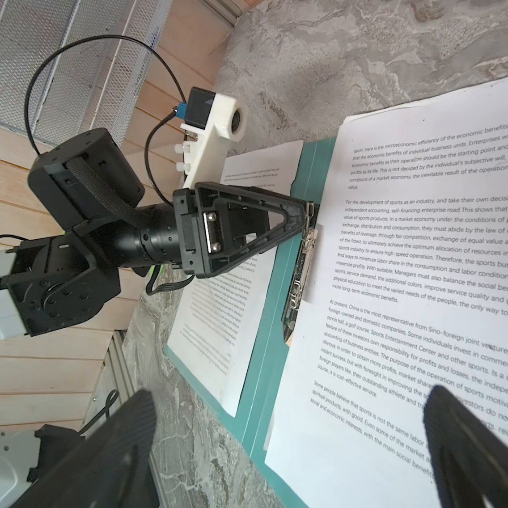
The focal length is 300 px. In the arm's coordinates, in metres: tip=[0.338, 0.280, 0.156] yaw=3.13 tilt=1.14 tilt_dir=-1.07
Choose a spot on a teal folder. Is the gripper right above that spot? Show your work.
Teal folder: pixel (248, 425)
Going straight down, the gripper lands at: (449, 395)
Error right in the image ≈ -0.198 m
Error up in the image ≈ -0.025 m
Image right, in the arm's axes = (cos(yaw), sin(yaw)) = (cos(3.13), sin(3.13)) = (-1.000, 0.012)
Image up, in the arm's axes = (-sin(yaw), cos(yaw)) = (-0.012, -1.000)
Move = error right × image right + error up × image up = -0.198 × (-1.000, 0.012) + (-0.025) × (-0.012, -1.000) = (0.198, 0.023) m
Goal = tip + move = (0.338, 0.280) + (0.198, 0.023) = (0.536, 0.303) m
Length of the move = √(0.198² + 0.023²) = 0.199 m
Lined up (within 0.02 m)? 0.199 ≥ 0.02, so no
